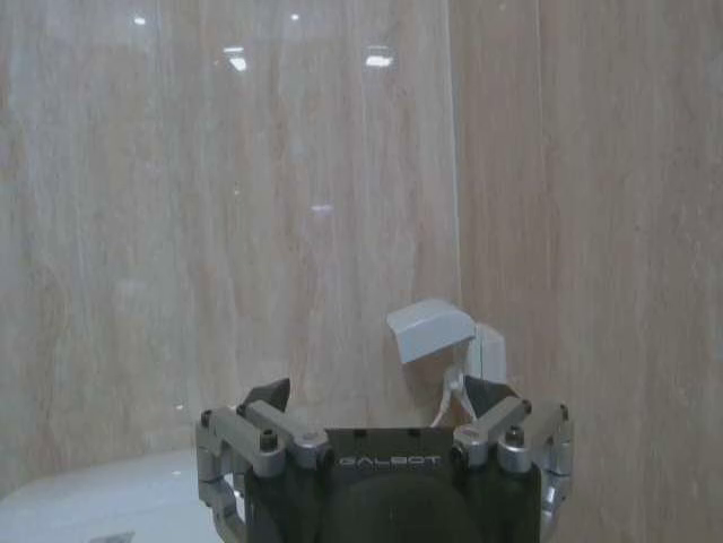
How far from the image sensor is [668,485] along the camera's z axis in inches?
10.90

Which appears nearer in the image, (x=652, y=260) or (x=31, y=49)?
(x=652, y=260)

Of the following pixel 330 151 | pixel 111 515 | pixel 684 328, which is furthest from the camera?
pixel 330 151

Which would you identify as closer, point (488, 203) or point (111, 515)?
point (111, 515)

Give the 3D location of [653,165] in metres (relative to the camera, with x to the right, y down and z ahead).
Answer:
(0.218, -0.063, 0.270)

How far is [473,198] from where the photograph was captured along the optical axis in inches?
21.89

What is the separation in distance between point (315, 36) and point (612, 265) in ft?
1.578

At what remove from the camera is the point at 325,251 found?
1.927ft

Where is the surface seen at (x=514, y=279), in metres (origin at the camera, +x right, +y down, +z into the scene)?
(0.193, 0.002, 0.466)

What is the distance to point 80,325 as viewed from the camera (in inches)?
21.55

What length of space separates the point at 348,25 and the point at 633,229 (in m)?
0.471

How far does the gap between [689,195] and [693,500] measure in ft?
0.538

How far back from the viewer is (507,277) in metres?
0.480

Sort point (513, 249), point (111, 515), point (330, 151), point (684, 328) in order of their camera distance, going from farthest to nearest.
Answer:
point (330, 151)
point (513, 249)
point (111, 515)
point (684, 328)

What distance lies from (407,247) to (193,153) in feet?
1.151

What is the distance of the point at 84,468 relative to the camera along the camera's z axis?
1.816 ft

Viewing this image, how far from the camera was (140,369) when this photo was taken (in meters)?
0.561

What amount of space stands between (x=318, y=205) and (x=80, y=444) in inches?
18.03

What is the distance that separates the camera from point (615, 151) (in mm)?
302

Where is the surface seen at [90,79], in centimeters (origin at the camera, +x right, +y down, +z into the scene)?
(-39.5, -21.4, 52.1)

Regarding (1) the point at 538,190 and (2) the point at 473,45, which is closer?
(1) the point at 538,190

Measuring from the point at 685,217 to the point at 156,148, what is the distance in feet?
2.039

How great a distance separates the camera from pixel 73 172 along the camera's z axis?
0.529 metres
